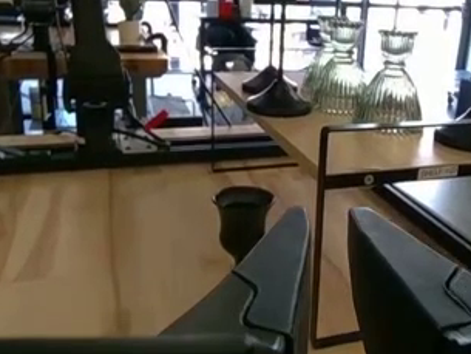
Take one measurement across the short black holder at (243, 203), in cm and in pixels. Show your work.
True size ~ 2.3 cm
Edges: (219, 227), (265, 220)
Size in pixels = sqrt((265 - 219)**2 + (227 - 220)**2) = 47 px
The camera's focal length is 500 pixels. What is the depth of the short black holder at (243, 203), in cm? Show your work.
Depth = focal length * true size / size in pixels = 500 * 2.3 / 47 = 24.5 cm
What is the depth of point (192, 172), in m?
0.742
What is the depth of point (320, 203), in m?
0.362
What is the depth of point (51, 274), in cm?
47.4
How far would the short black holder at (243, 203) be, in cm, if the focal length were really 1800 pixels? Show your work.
Depth = focal length * true size / size in pixels = 1800 * 2.3 / 47 = 88.1 cm
